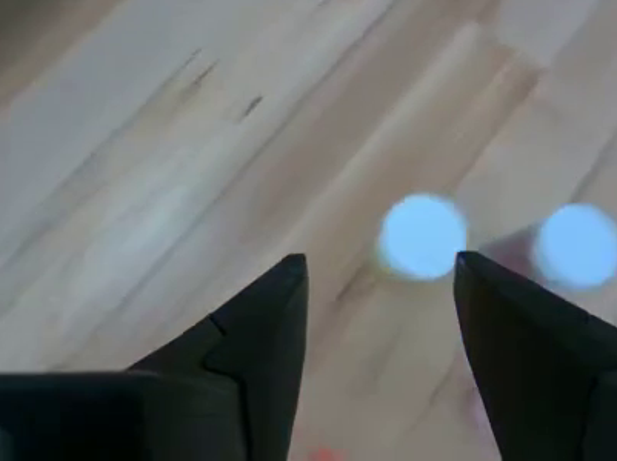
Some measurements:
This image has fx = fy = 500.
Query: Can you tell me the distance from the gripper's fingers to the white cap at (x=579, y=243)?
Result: About 0.081 m.
